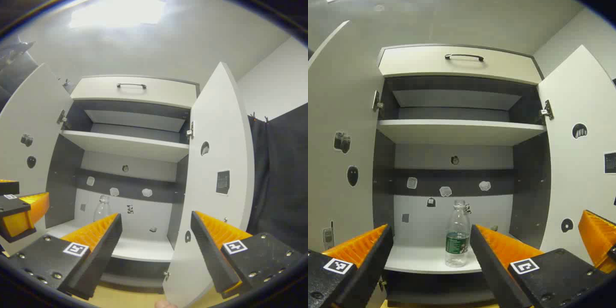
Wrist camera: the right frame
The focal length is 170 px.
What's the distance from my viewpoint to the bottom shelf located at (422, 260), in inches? About 14.3 inches
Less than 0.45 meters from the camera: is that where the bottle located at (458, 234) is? Yes
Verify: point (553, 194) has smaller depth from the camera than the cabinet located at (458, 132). Yes
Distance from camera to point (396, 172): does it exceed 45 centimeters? Yes
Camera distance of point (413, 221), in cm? About 55.4 centimeters
